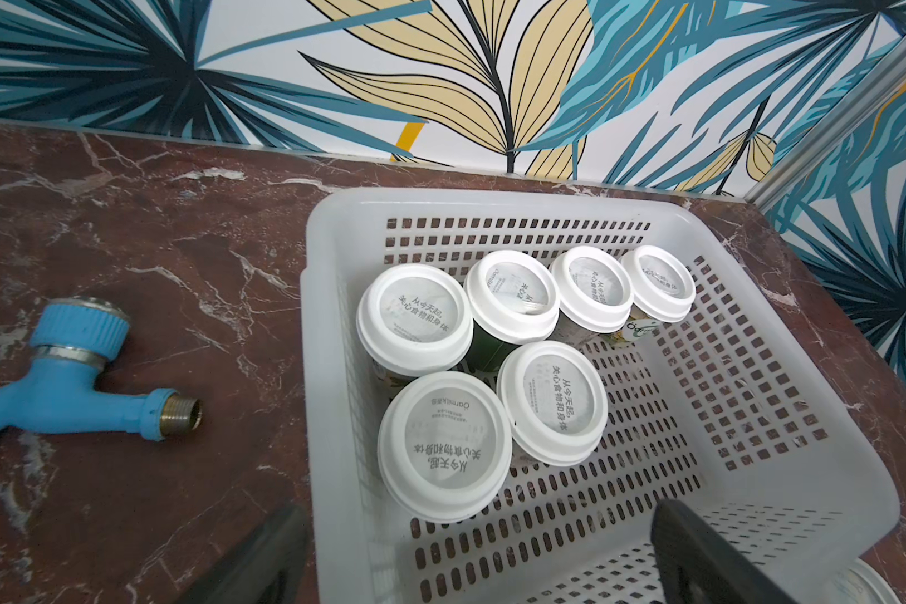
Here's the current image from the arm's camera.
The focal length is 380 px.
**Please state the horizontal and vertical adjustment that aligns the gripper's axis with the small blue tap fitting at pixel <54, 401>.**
Left 229 millimeters, then down 47 millimeters.

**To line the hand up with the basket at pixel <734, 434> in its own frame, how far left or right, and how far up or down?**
Right 219 millimeters, then down 151 millimeters.

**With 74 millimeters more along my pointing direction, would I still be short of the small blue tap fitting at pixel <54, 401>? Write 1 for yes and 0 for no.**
1

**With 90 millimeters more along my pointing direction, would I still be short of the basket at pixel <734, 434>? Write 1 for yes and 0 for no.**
1

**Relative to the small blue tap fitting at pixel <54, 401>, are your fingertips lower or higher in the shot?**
Lower.

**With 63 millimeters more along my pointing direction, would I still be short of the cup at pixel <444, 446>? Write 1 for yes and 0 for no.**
1

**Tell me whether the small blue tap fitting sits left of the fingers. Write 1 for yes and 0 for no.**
1

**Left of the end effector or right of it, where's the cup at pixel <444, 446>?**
Left.

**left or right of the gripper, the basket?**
Right.

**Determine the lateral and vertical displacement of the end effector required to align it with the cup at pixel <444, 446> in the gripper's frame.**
Left 18 millimeters, then down 64 millimeters.

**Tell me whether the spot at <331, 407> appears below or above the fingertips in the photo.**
Above.

